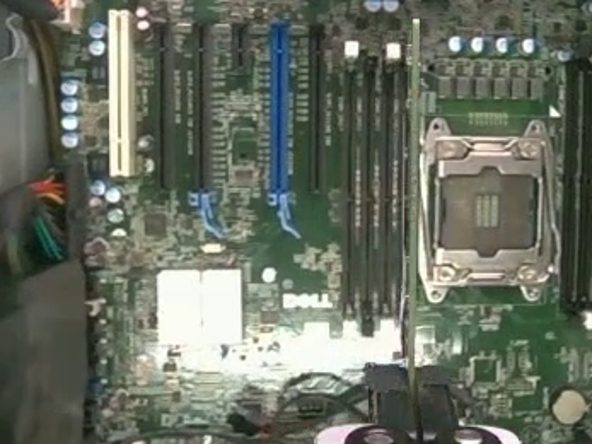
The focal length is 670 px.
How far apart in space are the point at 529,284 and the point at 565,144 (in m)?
0.082

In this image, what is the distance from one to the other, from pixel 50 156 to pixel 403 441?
310mm

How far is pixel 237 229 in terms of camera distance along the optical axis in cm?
37.7

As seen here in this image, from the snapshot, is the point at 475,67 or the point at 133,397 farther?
the point at 133,397

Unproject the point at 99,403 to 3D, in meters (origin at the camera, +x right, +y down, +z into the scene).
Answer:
(-0.106, 0.099, 0.392)

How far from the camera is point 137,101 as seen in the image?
1.213 feet

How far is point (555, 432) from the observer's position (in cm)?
38.7

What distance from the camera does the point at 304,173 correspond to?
14.63 inches

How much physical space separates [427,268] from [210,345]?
0.127m

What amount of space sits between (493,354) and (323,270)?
4.33 inches

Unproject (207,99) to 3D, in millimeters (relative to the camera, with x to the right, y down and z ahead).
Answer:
(-47, -66, 367)

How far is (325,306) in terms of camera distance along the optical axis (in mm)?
381

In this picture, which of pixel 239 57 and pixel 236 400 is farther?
pixel 236 400

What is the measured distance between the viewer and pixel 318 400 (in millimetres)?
384

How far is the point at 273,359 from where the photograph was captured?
38.3 centimetres

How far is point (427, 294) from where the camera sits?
0.379 metres

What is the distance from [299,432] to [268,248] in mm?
105

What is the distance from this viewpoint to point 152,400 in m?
0.392

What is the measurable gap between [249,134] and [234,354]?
122 mm

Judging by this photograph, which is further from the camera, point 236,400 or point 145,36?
point 236,400

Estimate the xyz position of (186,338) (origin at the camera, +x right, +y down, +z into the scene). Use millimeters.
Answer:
(-58, 62, 378)
